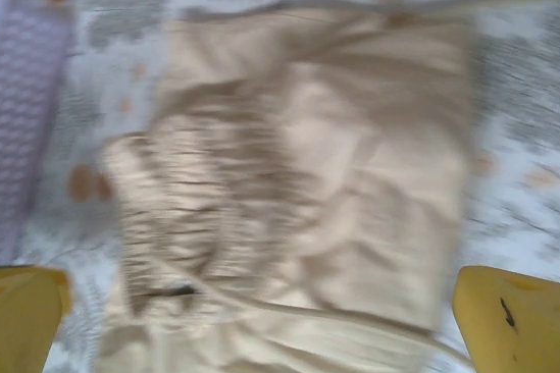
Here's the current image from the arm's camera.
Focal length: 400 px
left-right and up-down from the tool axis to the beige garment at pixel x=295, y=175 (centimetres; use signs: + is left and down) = (-2.2, 3.5)
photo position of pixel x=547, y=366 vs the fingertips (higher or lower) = lower
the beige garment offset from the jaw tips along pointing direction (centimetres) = 11.2
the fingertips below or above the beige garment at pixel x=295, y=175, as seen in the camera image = below
